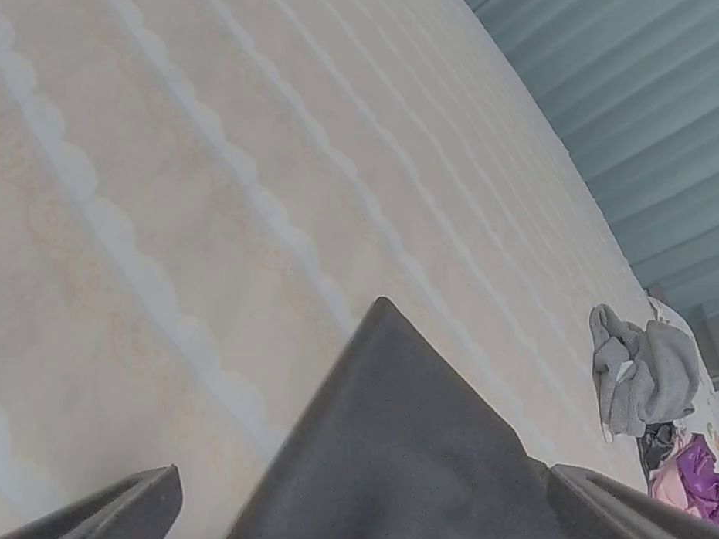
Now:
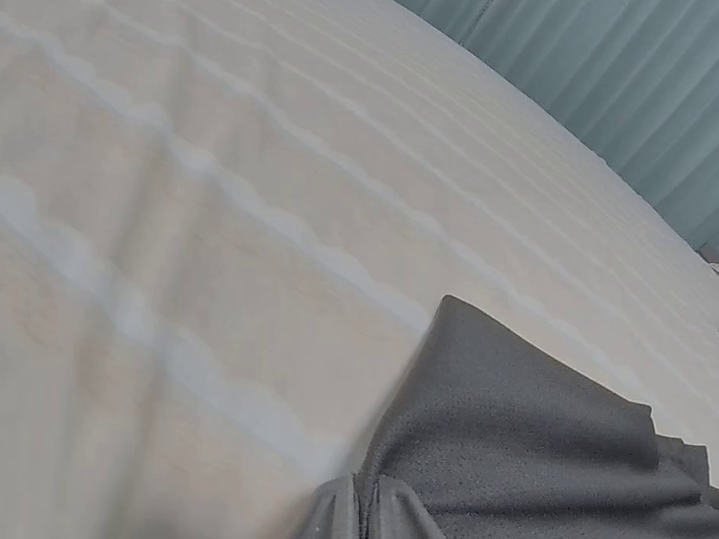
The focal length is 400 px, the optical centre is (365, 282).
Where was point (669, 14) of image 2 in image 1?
[688, 46]
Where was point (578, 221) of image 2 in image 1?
[434, 102]
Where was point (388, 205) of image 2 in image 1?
out of view
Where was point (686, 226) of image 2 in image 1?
[640, 260]
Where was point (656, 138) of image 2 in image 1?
[636, 161]
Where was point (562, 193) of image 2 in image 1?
[440, 87]
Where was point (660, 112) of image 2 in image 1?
[649, 137]
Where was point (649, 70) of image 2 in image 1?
[650, 93]
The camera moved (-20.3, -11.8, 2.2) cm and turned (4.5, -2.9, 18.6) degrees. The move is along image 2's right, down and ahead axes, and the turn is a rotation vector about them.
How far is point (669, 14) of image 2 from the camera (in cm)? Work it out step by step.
Same point in image 1: (688, 46)
Lens distortion: too large to triangulate
Depth by eye ≈ 101.8 cm
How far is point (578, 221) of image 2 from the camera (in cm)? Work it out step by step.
Same point in image 1: (434, 102)
Lens distortion: too large to triangulate
Depth by eye ≈ 41.5 cm
